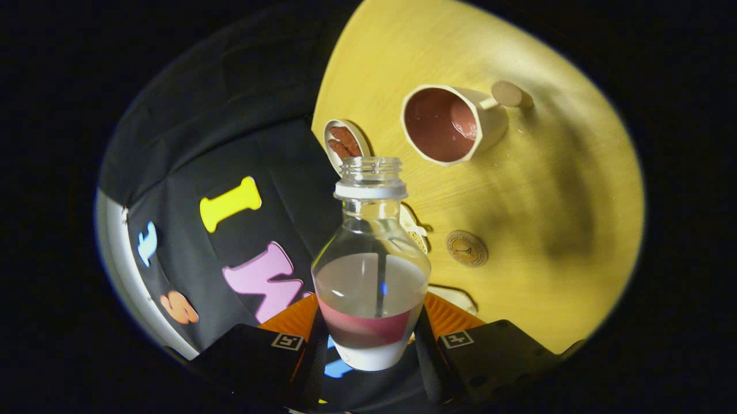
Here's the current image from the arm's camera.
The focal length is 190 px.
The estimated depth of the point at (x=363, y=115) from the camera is 36.8 cm.
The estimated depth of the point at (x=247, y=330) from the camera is 6.1 cm.
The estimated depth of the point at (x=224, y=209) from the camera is 59.9 cm.
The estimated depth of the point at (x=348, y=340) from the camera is 8.7 cm.
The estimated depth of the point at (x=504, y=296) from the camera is 30.5 cm.
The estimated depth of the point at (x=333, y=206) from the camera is 72.7 cm.
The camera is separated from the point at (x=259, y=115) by 64.0 cm.
